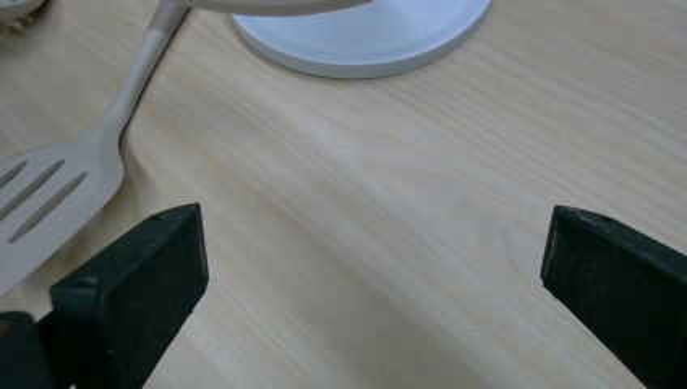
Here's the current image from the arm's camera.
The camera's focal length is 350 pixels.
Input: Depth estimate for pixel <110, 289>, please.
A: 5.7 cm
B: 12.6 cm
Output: A: 5.7 cm
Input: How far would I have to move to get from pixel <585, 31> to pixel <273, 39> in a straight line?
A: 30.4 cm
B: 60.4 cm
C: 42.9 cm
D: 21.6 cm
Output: D: 21.6 cm
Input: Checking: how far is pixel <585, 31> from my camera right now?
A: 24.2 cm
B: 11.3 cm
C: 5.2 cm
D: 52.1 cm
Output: A: 24.2 cm
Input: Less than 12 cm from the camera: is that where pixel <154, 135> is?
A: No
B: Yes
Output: A: No
